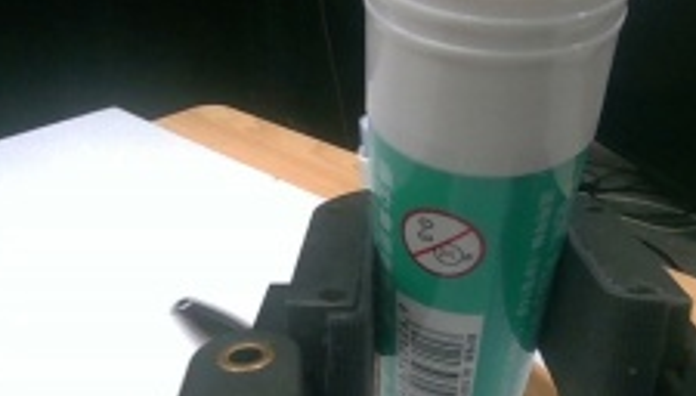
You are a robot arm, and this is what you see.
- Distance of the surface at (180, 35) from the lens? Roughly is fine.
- 53in
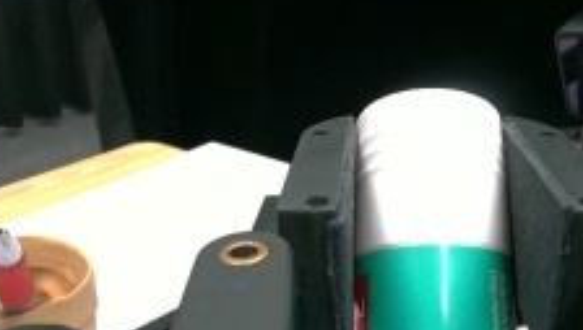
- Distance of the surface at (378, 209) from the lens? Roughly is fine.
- 3in
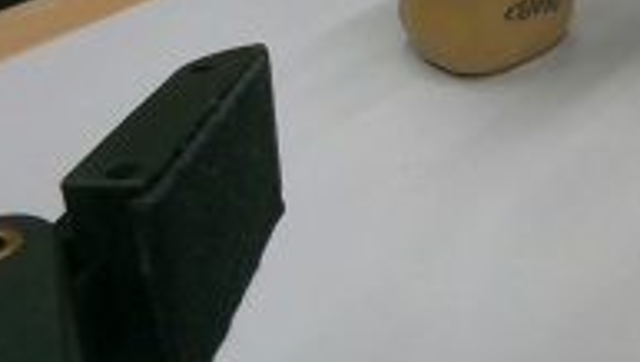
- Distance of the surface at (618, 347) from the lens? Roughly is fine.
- 8in
